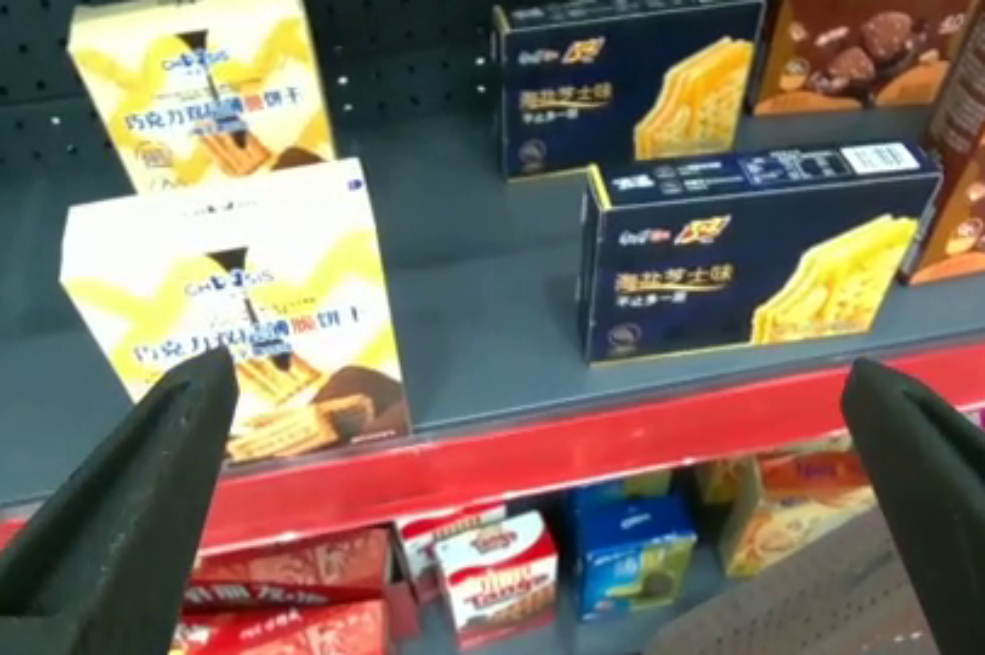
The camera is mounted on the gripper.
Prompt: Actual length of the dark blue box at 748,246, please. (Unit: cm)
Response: 16.3 cm.

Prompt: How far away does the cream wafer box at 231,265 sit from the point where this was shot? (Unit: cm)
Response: 29.1 cm.

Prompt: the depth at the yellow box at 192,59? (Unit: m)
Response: 0.397 m.

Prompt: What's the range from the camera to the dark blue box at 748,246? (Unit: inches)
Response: 14.7 in.

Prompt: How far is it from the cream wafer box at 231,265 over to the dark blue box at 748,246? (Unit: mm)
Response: 233 mm.

